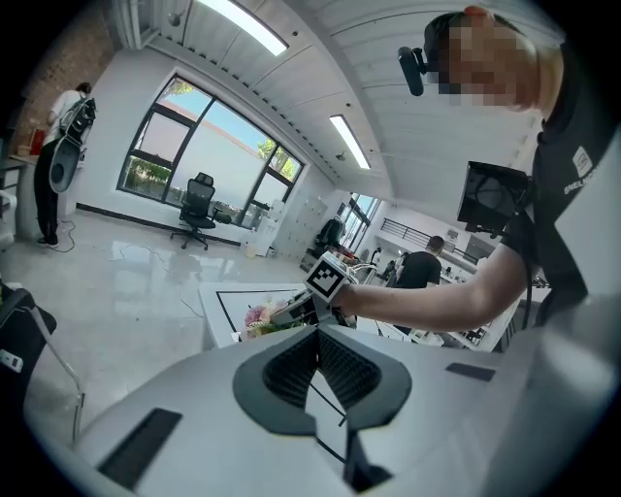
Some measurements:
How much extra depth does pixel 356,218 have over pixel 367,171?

About 5.7 ft further away.

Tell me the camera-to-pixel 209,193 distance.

7.0 ft, roughly.

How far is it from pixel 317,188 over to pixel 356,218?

Looks like 5.8 ft.

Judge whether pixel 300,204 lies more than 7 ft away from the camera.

yes

